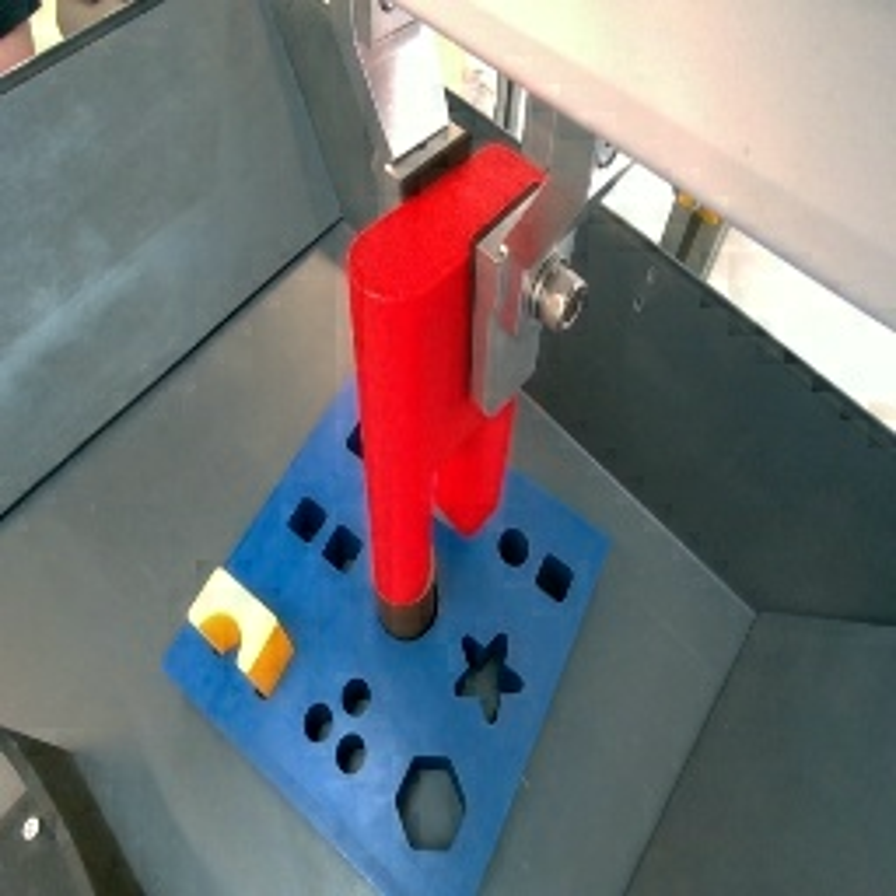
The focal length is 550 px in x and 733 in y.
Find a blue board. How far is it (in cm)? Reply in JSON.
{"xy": [407, 757], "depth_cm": 34.3}
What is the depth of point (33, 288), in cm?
45.2
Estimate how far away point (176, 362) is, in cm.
51.3
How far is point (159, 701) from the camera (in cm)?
40.0
